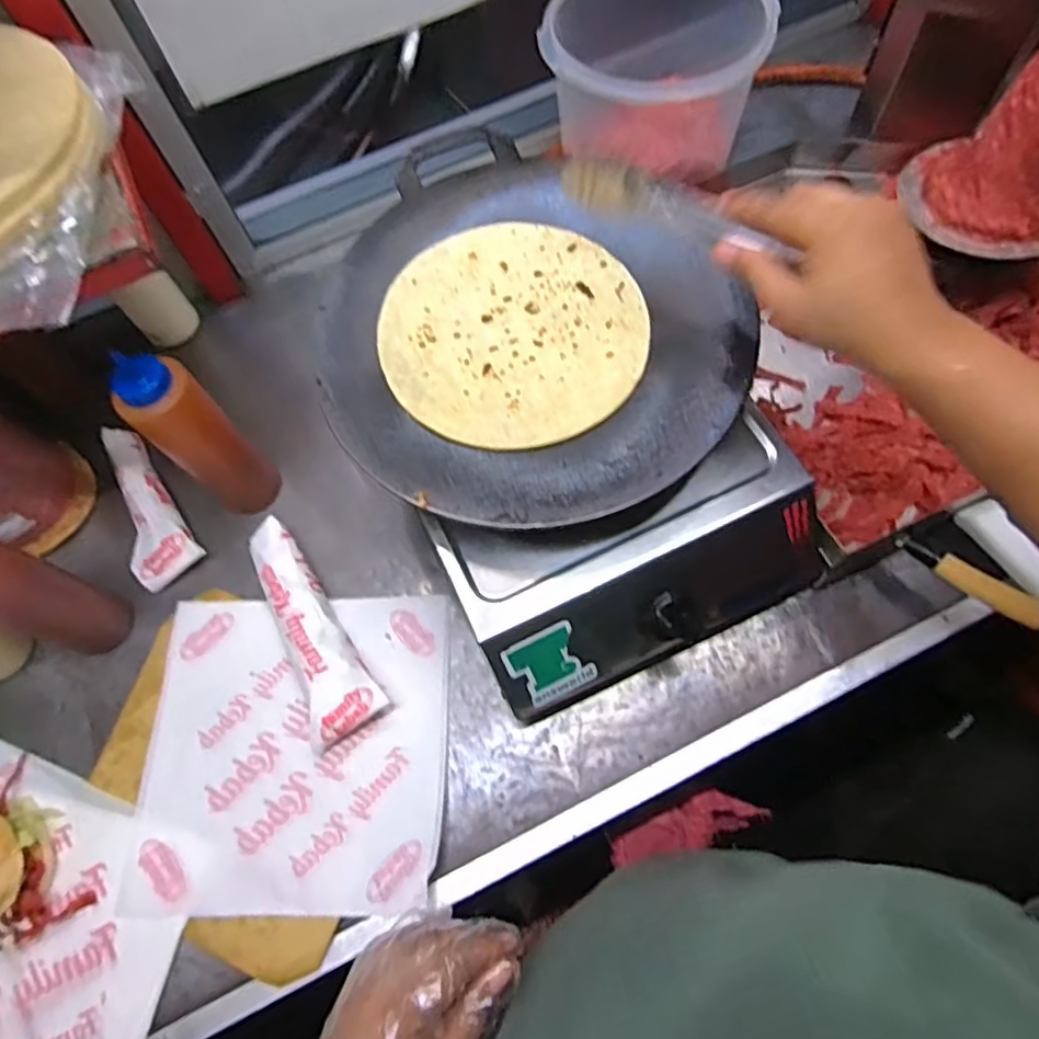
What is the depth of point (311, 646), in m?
0.565
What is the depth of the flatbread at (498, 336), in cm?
52.7
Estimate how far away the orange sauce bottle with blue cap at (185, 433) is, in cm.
57.7
